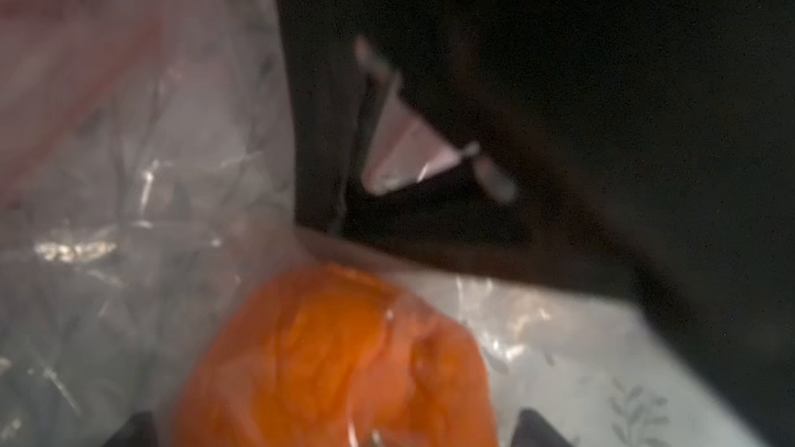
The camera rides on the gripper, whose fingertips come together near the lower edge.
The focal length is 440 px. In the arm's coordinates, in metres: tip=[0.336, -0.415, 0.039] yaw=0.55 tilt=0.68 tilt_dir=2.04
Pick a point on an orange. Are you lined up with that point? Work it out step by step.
Orange: at (336, 401)
Spot straight below the gripper: (333, 430)
Gap right in the picture ≈ -0.001 m
Gap up in the picture ≈ 0.010 m
Picture right, in the arm's axes = (cos(yaw), sin(yaw)) = (cos(0.55), sin(0.55)) = (0.853, 0.523)
Picture up, in the arm's axes = (-sin(yaw), cos(yaw)) = (-0.523, 0.853)
Move = gap right × picture right + gap up × picture up = -0.001 × (0.853, 0.523) + 0.010 × (-0.523, 0.853) = (-0.006, 0.008) m
New position = tip + move = (0.336, -0.415) + (-0.006, 0.008) = (0.330, -0.407) m
Length of the move = √((-0.006)² + 0.008²) = 0.010 m
Lined up (within 0.02 m)? 0.010 < 0.02, so yes
